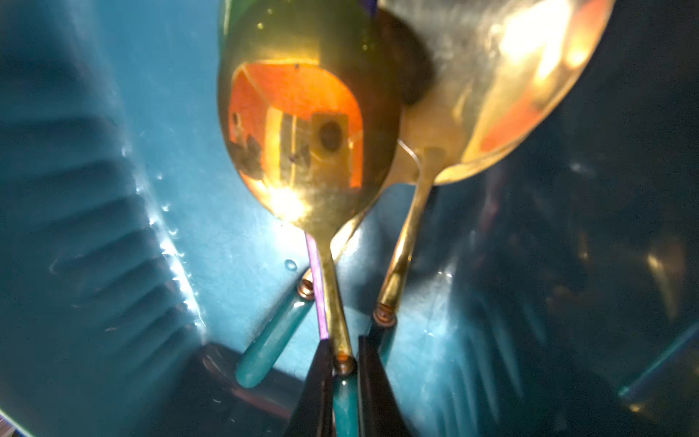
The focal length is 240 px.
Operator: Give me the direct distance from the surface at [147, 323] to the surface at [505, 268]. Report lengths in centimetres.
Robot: Roughly 16.6 cm in a straight line.
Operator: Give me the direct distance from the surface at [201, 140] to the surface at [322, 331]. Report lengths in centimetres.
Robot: Roughly 8.1 cm in a straight line.
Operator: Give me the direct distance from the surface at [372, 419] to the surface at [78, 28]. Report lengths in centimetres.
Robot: Roughly 15.3 cm in a straight line.
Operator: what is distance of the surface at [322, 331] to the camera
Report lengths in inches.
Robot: Roughly 3.5 in.
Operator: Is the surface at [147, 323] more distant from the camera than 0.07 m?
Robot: yep
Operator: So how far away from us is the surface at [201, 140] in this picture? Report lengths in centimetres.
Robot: It's about 9.4 cm away.
